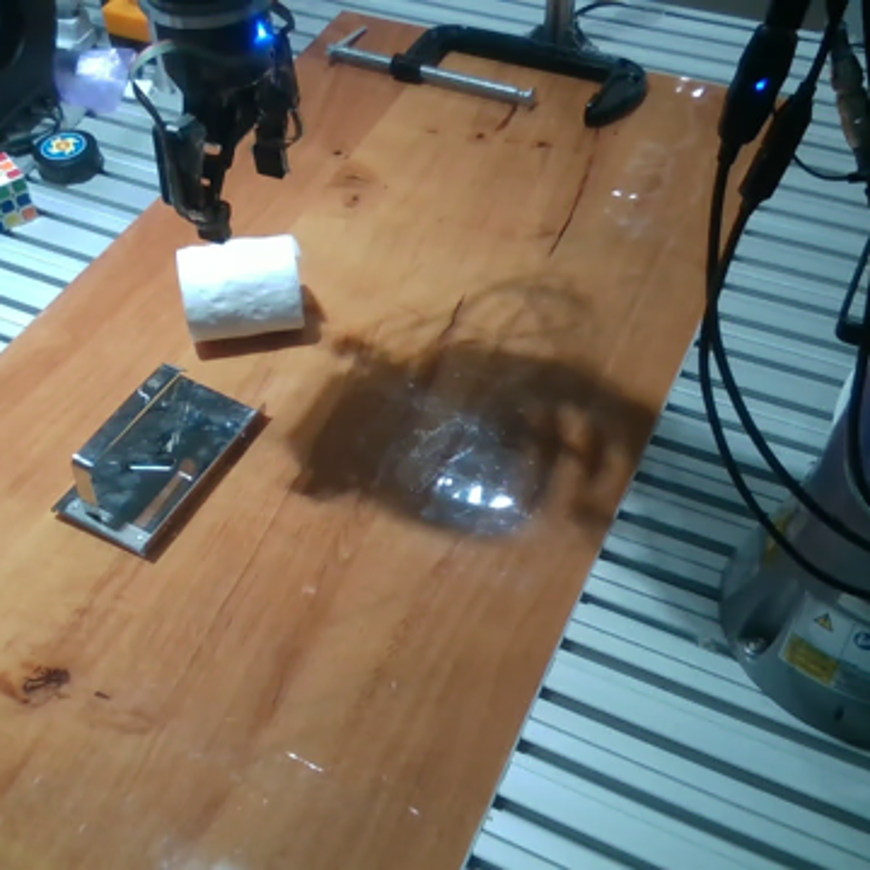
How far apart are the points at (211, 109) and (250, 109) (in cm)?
4.8
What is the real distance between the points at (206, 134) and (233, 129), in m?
0.019
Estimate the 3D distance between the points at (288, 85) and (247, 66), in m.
0.100
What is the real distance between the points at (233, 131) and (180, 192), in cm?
5.4
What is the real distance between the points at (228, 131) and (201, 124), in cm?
2.2
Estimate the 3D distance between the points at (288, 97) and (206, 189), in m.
0.112
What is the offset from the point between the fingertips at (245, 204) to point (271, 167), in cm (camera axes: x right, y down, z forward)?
1.8, -3.2, 2.1
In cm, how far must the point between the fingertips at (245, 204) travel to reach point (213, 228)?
5.1
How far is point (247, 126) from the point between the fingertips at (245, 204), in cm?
6.8
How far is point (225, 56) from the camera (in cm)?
70.5
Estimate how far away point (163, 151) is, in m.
0.729
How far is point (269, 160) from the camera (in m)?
0.851
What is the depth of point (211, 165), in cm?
76.0
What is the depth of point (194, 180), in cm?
74.0
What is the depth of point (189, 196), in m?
0.744
